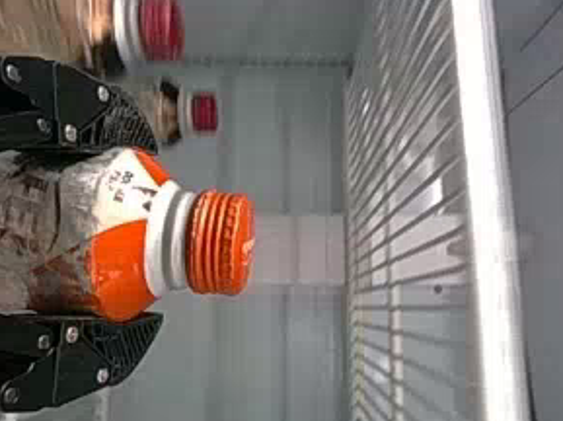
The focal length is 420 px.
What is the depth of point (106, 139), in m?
0.14
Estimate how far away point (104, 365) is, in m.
0.14
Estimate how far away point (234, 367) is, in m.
0.49
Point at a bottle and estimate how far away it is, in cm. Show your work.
Pixel: (78, 234)
Opposite edges: (97, 156), (97, 314)
Apparent size = 314 - 156 = 158 px
Real size: about 5.2 cm
Distance from the camera = focal length * real size / apparent size = 420 * 5.2 / 158 = 13.8 cm
